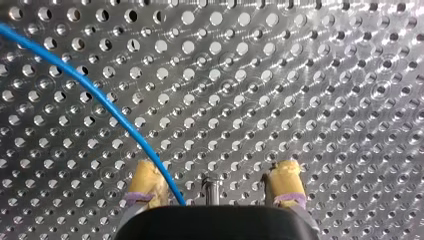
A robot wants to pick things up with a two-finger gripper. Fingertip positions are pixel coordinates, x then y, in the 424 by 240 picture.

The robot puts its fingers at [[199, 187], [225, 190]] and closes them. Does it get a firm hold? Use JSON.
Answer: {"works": true}

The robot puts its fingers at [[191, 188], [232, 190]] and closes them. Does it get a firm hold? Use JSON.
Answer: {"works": true}

